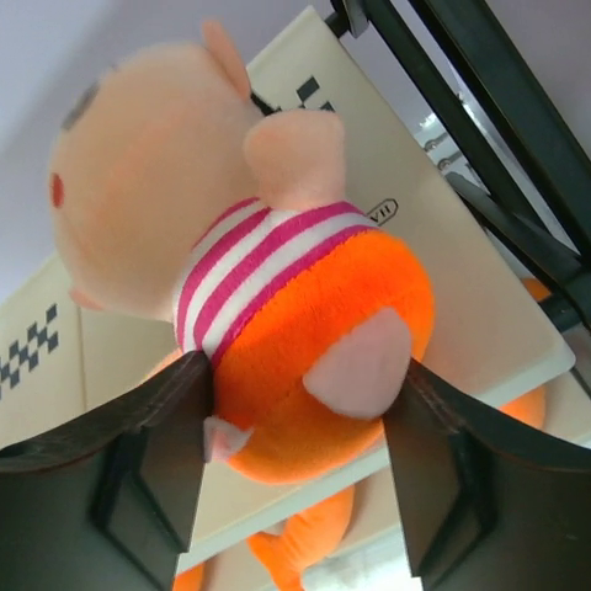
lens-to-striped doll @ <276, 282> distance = 12.3 cm
